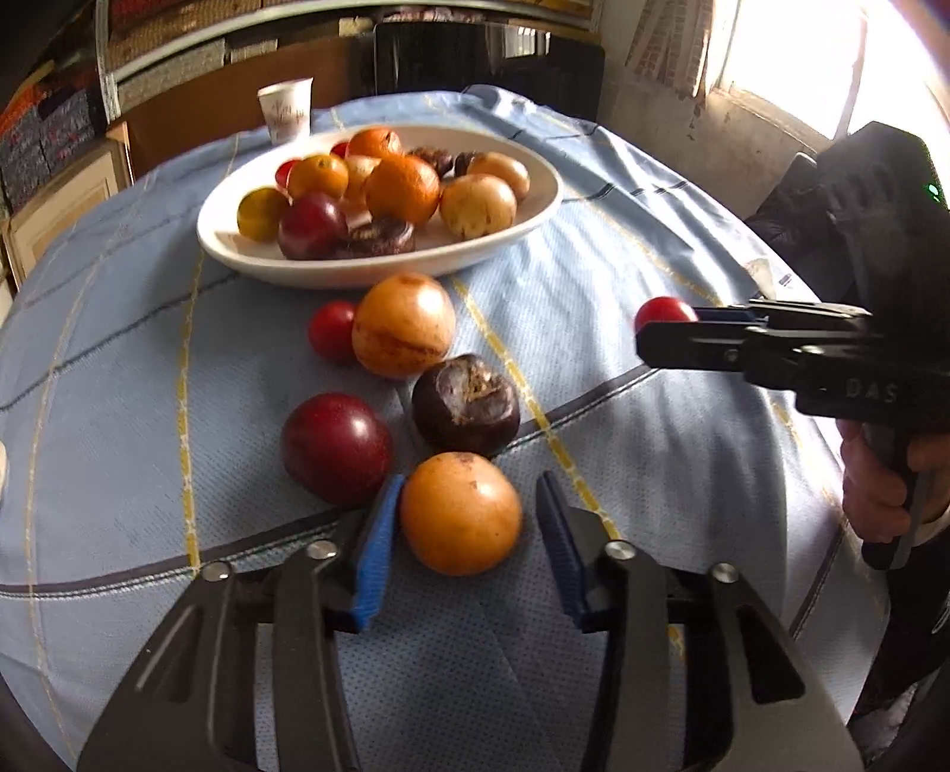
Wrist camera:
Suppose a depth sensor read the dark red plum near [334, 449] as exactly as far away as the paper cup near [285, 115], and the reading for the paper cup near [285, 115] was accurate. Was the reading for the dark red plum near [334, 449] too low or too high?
Too high

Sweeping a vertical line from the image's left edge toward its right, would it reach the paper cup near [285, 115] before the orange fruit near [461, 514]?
Yes

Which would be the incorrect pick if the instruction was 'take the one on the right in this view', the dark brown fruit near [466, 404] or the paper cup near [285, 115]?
The paper cup

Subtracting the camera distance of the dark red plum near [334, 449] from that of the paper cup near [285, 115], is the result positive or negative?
Positive

